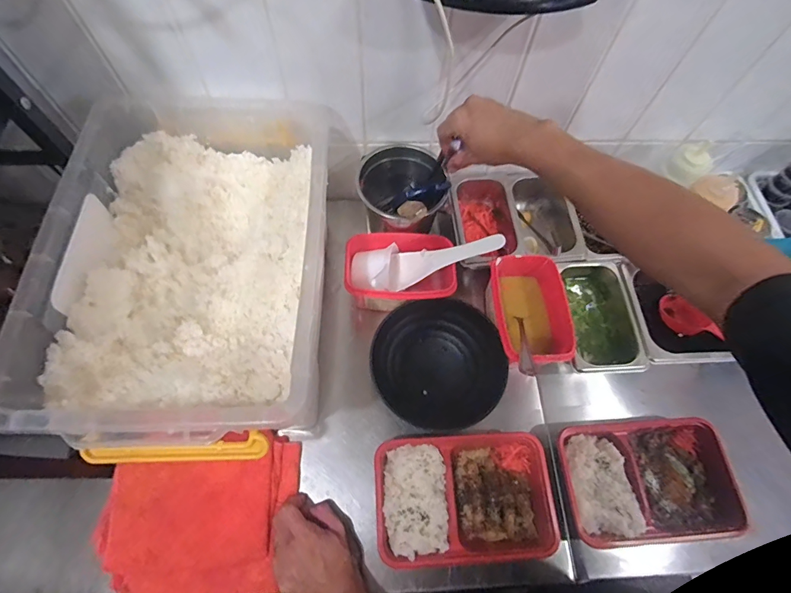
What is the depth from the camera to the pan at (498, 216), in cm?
66.8
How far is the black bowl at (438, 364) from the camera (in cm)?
58.5
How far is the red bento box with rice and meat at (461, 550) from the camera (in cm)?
51.6
